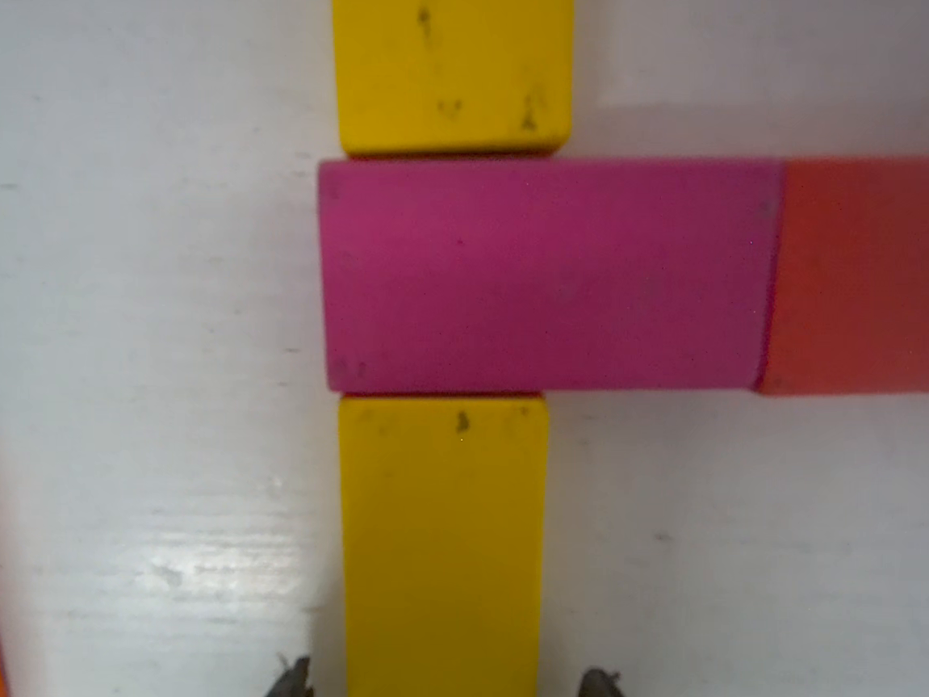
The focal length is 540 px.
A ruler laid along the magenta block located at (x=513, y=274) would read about 6.1 cm.
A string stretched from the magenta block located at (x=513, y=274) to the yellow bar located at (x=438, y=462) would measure 2.7 cm.
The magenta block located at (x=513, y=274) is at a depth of 7.4 cm.
